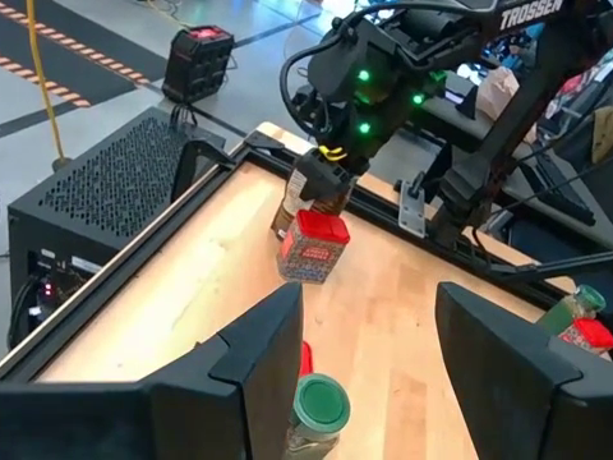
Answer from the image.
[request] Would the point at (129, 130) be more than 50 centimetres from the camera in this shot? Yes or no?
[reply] yes
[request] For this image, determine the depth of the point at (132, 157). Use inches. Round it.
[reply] ~41 inches
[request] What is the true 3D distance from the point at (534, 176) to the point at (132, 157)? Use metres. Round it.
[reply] ~1.02 metres
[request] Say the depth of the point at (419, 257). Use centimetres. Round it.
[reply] ~69 centimetres
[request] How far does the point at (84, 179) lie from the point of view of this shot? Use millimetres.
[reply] ~925 millimetres
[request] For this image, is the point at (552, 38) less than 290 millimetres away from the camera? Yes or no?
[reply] no
